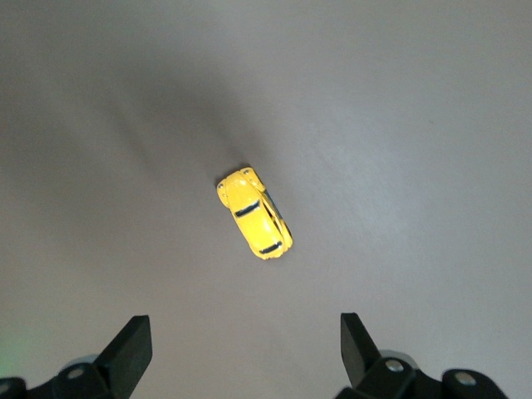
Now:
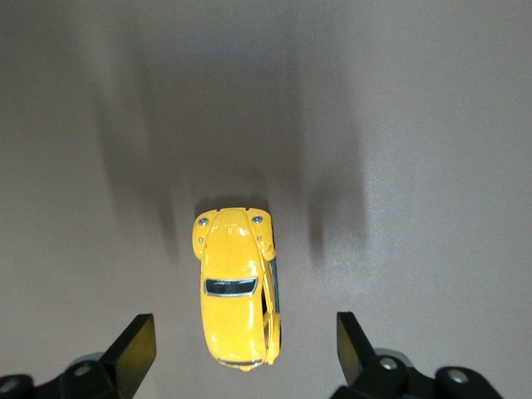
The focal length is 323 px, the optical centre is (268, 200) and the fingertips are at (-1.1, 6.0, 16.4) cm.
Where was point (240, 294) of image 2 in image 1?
[253, 210]
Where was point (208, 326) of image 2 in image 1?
[245, 233]
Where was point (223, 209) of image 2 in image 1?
[228, 176]
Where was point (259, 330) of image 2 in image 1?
[270, 221]
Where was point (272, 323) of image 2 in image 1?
[278, 221]
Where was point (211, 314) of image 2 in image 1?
[244, 226]
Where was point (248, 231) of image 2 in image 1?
[244, 180]
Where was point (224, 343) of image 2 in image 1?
[255, 236]
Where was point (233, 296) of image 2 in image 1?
[250, 212]
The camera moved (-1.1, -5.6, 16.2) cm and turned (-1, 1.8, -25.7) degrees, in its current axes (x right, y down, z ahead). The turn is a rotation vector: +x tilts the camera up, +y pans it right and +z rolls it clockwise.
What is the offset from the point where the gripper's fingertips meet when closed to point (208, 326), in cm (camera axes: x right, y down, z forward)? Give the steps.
Same point in image 1: (245, 233)
Lens distortion: small
Without the rotation = (245, 233) rotated by (1, -1.8, 25.7) degrees = (224, 212)
Disparity in y = 212 - 326 = -114 px
Pixels from centre = 212 - 200 = 12 px
Depth = (focal length * move down - pixels from centre * move ahead) / disparity = (323 * (-5.6) - 12 * 16.2) / (-114) = (-1808.8 - 194.4) / (-114) = -2003.2 / (-114) = 17.6 cm
Right of the camera = (x - centre x) * depth / focal length = (208 - 268) * 17.6 / 323 = -3.3 cm
Down from the camera = (y - centre y) * depth / focal length = (326 - 200) * 17.6 / 323 = 6.9 cm
From the fingertips = (right, down, depth) - fingertips = (-3.3, 6.9, 17.6) - (-1.1, 6.0, 16.4) = (-2.2, 0.9, 1.2) cm
Between the fingers? maybe
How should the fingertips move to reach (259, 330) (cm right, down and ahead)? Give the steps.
Same point in image 1: (270, 221)
Lens distortion: small
Without the rotation = (270, 221) rotated by (1, -1.8, 25.7) degrees = (252, 212)
Disparity in y = 212 - 330 = -118 px
Pixels from centre = 212 - 200 = 12 px
Depth = (focal length * move down - pixels from centre * move ahead) / disparity = (323 * (-5.6) - 12 * 16.2) / (-118) = (-1808.8 - 194.4) / (-118) = -2003.2 / (-118) = 17.0 cm
Right of the camera = (x - centre x) * depth / focal length = (259 - 268) * 17.0 / 323 = -0.5 cm
Down from the camera = (y - centre y) * depth / focal length = (330 - 200) * 17.0 / 323 = 6.8 cm
From the fingertips = (right, down, depth) - fingertips = (-0.5, 6.8, 17.0) - (-1.1, 6.0, 16.4) = (0.6, 0.8, 0.6) cm
Between the fingers? yes
